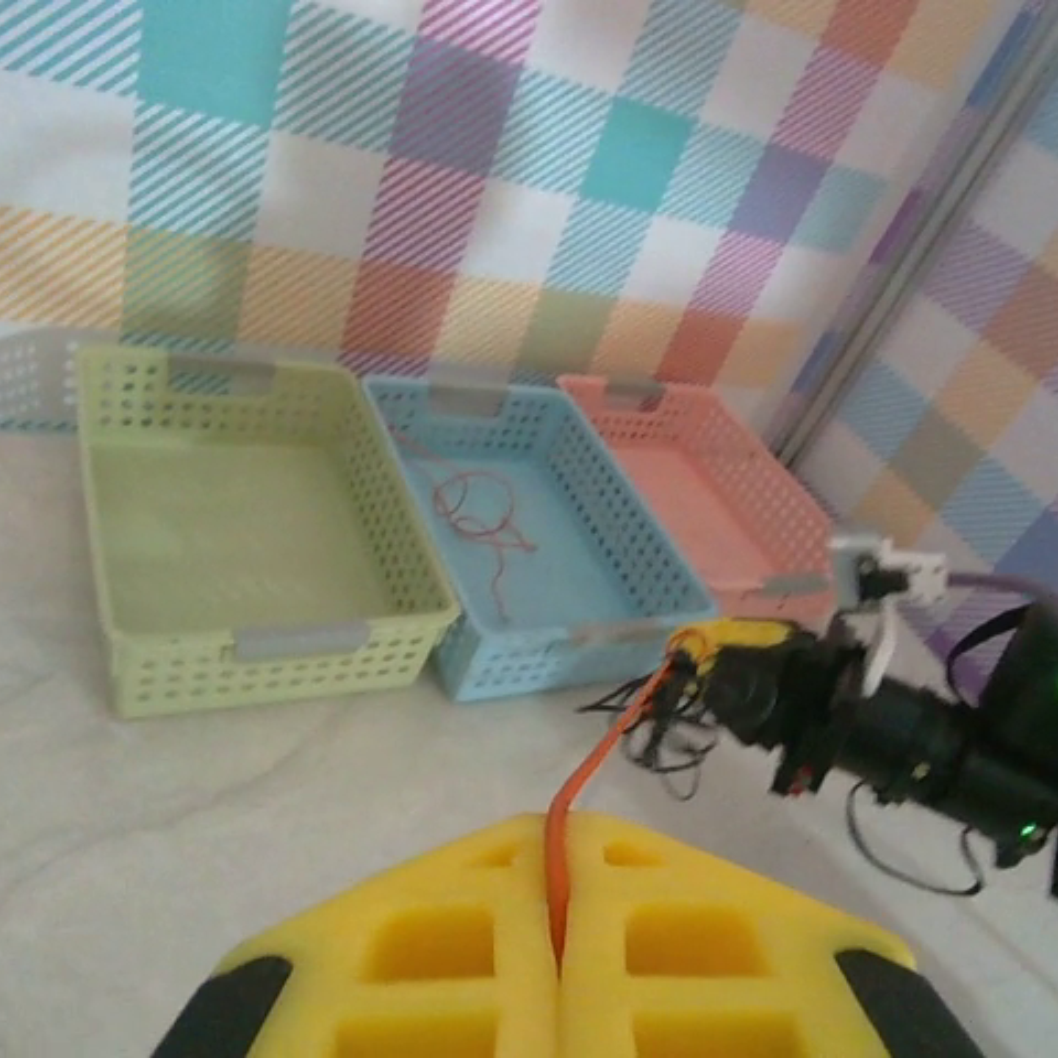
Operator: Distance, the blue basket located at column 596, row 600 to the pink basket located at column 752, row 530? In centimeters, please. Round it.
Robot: Looks like 24 centimeters.
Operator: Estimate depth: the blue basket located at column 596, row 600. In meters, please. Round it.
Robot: That's 0.74 meters.
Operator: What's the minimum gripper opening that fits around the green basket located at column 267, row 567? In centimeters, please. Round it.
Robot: 22 centimeters wide.
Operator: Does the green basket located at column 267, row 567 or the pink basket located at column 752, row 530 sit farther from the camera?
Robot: The pink basket is further.
